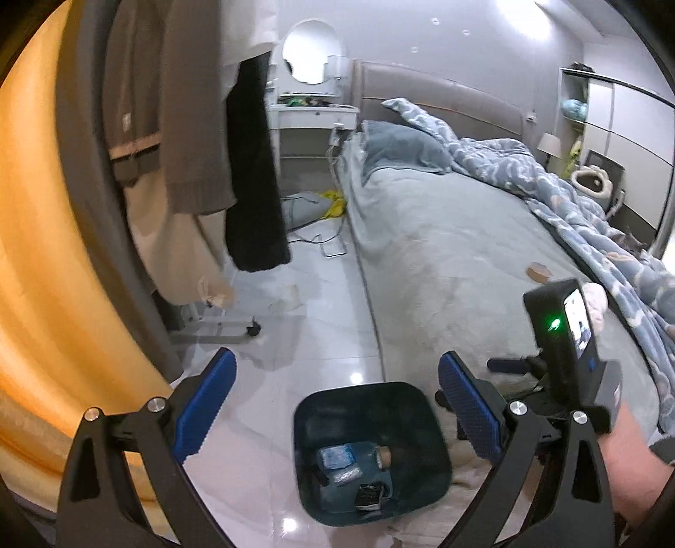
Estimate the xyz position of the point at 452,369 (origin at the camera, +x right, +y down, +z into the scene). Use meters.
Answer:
(0.049, 0.037, 0.096)

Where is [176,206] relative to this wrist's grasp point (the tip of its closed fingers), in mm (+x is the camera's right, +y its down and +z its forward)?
(-205, -129, 148)

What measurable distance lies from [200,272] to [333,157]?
4.299ft

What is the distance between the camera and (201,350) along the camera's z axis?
72.9cm

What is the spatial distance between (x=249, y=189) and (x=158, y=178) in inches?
8.47

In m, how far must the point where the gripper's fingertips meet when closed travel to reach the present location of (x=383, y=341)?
0.56

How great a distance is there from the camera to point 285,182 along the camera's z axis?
1.78 metres

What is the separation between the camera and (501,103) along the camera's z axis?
1422mm

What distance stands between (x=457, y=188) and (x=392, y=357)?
2.101ft

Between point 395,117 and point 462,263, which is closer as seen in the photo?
point 462,263

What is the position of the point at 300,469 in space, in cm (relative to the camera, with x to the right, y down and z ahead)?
(-5.1, 27.2, 29.4)

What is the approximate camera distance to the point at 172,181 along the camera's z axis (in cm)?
26.0

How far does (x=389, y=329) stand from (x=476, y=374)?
336 millimetres

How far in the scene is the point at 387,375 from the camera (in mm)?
589

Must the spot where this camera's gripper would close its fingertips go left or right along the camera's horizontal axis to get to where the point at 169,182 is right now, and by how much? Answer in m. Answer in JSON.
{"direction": "left", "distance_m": 0.209}

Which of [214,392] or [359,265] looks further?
[359,265]

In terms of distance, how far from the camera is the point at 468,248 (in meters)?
0.46

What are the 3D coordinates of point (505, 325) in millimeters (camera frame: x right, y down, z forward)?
(235, 64, 300)

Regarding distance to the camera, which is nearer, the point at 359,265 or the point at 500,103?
the point at 359,265

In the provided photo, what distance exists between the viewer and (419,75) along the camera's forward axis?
4.394ft

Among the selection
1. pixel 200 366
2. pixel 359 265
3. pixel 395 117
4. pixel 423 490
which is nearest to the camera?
pixel 423 490

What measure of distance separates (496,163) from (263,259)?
1078 mm

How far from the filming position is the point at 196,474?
0.43 m

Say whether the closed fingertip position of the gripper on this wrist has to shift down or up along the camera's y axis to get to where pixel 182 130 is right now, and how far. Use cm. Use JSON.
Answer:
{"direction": "up", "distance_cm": 21.4}

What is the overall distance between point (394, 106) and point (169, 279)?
4.756 feet

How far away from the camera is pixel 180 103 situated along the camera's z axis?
0.703 feet

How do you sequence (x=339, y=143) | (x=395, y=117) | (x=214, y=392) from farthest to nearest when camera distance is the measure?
(x=339, y=143), (x=395, y=117), (x=214, y=392)
